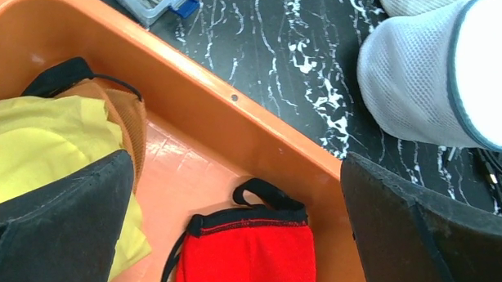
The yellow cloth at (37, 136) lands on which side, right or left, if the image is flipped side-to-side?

right

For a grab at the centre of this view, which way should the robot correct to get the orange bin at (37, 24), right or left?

left

